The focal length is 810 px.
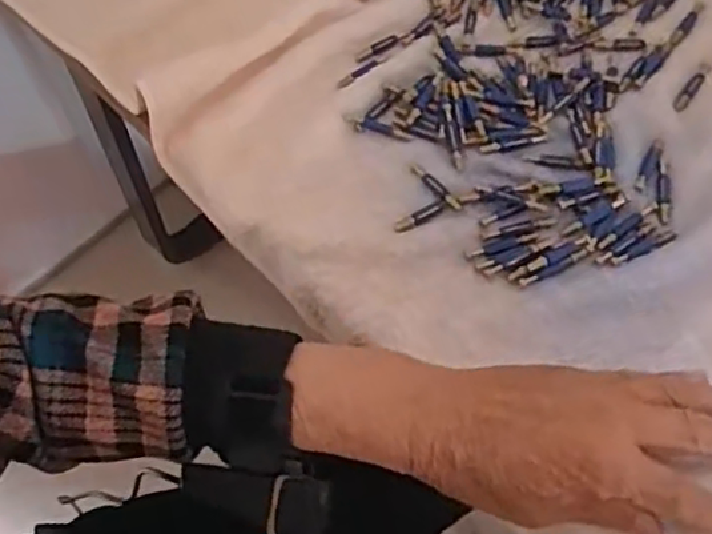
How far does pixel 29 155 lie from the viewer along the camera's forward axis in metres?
1.008

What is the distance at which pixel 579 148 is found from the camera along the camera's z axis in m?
0.469

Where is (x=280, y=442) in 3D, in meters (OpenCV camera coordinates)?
(-0.038, 0.086, 0.400)

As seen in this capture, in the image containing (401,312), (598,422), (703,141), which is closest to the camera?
(598,422)

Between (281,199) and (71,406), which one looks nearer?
(71,406)

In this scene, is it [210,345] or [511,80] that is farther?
[511,80]

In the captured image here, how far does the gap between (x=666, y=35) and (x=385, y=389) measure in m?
0.301

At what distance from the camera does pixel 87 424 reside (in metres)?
0.364

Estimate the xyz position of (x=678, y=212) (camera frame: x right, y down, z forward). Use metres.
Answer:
(0.171, -0.030, 0.451)

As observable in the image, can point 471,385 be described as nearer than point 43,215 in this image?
Yes

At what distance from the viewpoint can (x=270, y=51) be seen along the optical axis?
19.49 inches

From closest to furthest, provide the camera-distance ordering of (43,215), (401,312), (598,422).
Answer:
(598,422) → (401,312) → (43,215)

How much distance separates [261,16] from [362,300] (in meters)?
0.199

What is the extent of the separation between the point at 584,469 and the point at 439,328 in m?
0.110

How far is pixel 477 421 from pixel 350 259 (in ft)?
0.388

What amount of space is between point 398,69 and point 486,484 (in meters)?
0.255

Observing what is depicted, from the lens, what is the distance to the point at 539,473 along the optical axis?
35.1 cm

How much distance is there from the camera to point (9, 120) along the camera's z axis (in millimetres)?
946

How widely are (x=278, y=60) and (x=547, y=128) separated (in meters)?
0.165

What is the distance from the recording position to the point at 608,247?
442 millimetres

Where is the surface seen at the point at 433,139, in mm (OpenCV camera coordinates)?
(44, -74, 477)

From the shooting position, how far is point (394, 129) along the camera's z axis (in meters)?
0.479

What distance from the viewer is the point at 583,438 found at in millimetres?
345
